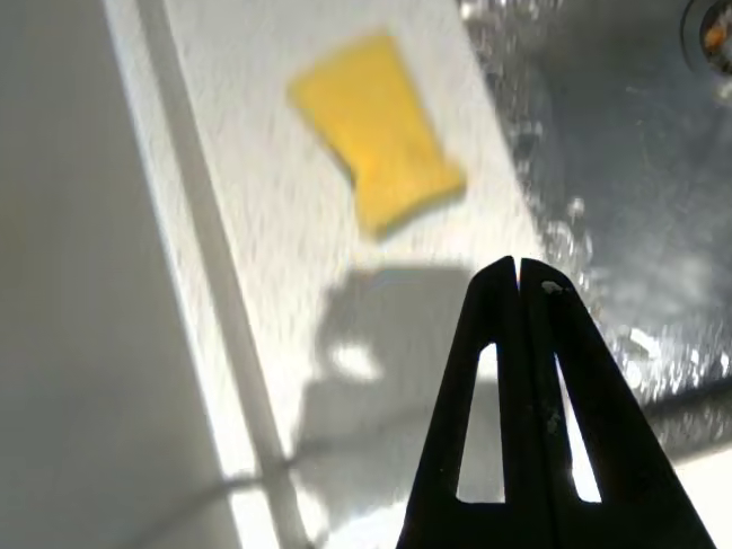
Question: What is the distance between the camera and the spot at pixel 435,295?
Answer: 15.4 inches.

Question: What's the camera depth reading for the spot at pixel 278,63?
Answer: 17.0 inches.

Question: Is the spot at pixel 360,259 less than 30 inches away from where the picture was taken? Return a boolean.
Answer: True

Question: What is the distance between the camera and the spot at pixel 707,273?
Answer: 21.8 inches.

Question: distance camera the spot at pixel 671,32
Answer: 23.5 inches.

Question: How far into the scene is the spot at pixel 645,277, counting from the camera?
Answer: 22.1 inches.

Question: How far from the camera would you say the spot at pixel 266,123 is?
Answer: 16.8 inches.

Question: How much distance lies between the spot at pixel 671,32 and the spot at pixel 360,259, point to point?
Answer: 14.9 inches.

